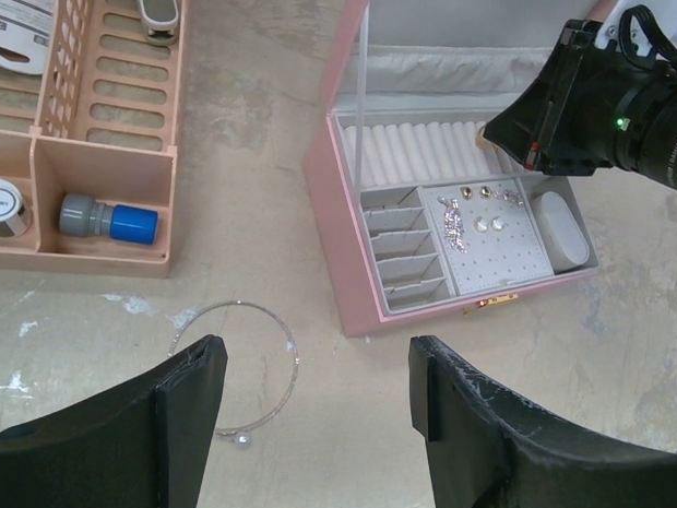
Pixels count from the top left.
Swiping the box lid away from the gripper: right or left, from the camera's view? Right.
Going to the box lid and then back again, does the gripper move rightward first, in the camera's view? Yes.
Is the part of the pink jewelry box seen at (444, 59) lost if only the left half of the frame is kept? Yes.
